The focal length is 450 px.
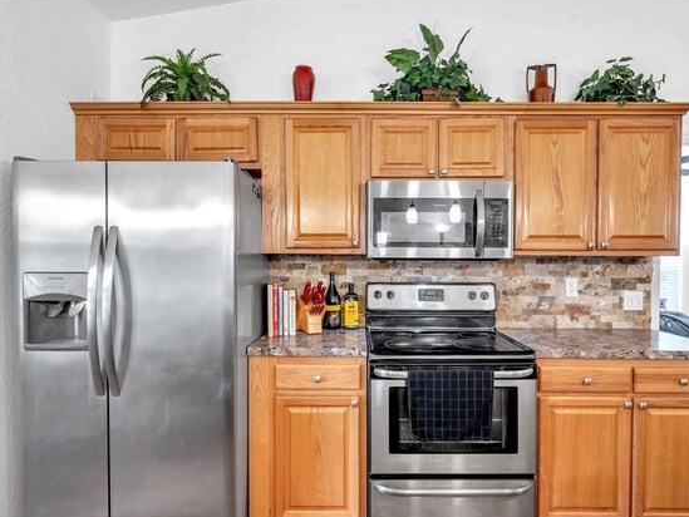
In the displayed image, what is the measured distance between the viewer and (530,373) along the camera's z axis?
205 cm

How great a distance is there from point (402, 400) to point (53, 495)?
1489 mm

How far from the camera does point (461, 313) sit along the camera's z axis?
2.61 metres

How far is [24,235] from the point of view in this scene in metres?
1.82

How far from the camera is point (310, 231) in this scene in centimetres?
243

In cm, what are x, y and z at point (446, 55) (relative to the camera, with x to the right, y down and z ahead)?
(62, -123, 275)

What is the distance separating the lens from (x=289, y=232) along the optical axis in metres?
2.43

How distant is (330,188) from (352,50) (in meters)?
0.98

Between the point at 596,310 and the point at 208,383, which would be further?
the point at 596,310

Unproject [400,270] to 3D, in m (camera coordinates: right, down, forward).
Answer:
(0.34, 0.07, 2.73)

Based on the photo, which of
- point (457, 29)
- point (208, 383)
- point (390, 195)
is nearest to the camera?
point (208, 383)

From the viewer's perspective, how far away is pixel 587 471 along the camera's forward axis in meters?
2.06

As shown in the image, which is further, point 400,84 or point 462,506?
point 400,84

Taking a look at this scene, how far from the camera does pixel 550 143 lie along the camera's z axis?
94.3 inches

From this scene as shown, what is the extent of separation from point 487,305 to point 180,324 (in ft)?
5.51

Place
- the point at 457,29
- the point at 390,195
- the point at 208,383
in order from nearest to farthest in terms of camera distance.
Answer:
the point at 208,383, the point at 390,195, the point at 457,29

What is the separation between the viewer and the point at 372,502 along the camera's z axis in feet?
6.73

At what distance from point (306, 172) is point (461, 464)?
1.61 metres

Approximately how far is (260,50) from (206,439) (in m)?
2.22

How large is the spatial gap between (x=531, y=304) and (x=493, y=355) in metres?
0.80

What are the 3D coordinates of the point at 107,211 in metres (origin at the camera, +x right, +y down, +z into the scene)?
(-0.95, -0.19, 1.83)

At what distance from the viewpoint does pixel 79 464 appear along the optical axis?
184cm

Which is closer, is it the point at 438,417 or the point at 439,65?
the point at 438,417
